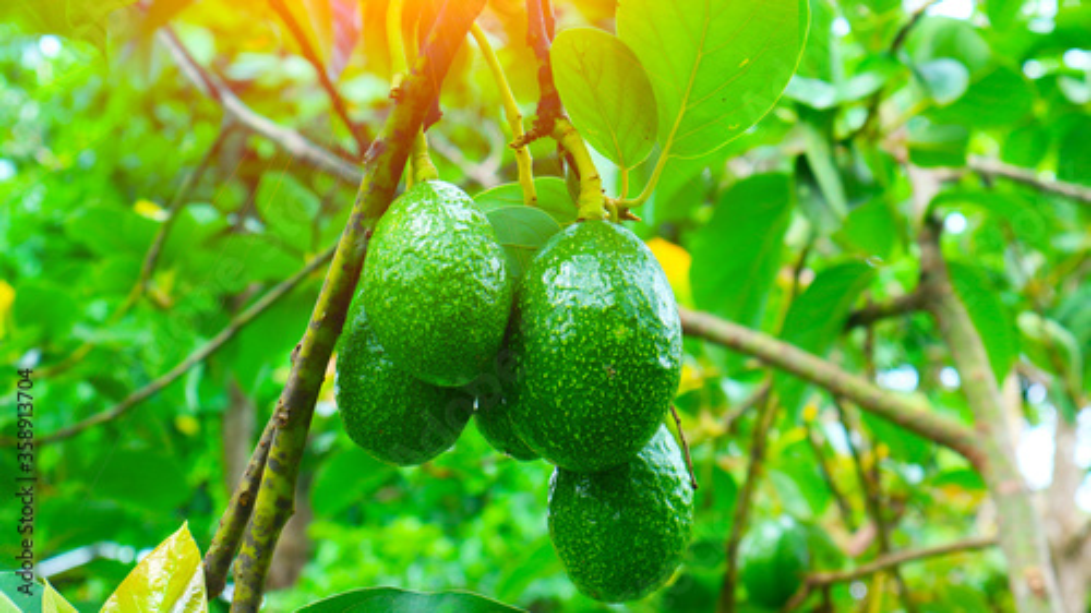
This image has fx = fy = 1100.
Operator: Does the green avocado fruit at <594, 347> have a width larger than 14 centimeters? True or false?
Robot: false
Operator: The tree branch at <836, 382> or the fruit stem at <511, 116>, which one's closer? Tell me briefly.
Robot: The fruit stem, I think.
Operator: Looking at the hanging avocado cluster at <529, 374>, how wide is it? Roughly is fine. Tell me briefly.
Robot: Looks like 13 centimeters.
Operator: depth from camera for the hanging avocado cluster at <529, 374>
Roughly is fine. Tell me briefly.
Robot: Roughly 47 centimeters from the viewpoint.
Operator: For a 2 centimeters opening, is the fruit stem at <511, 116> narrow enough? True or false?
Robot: true
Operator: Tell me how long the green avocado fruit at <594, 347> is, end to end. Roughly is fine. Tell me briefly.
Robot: Roughly 10 centimeters at its longest.
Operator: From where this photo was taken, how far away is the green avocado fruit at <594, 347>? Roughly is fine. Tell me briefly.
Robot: I'd estimate 45 centimeters.
